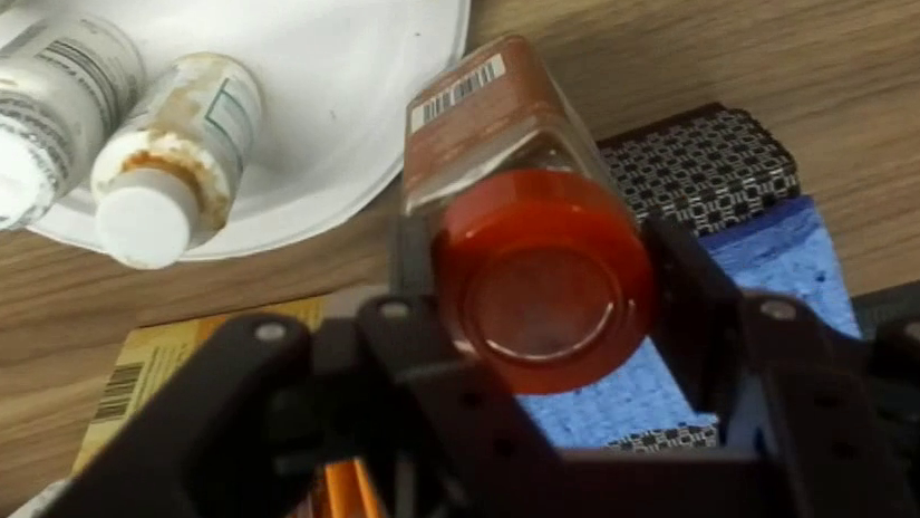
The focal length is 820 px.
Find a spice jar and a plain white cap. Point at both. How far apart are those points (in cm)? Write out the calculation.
Spice jar: pixel (542, 267), depth ≈ 14.9 cm
Plain white cap: pixel (149, 211), depth ≈ 22.3 cm
Gap in the image plane ≈ 9.3 cm
Depth gap = 22.3 - 14.9 = 7.4 cm
Straight-line distance = √(gap in the image plane² + depth gap²) = √(9.3² + 7.4²) = 11.9 cm
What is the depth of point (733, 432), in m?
0.12
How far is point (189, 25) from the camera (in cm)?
29.8
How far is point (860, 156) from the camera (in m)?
0.32
